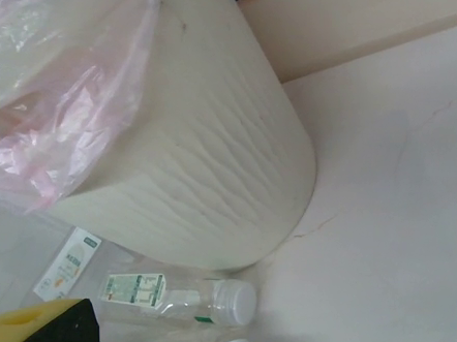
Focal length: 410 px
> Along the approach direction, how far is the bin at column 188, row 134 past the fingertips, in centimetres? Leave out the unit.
18.1
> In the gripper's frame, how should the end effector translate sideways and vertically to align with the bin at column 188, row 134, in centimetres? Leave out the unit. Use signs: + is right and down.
(-6.9, 2.4)
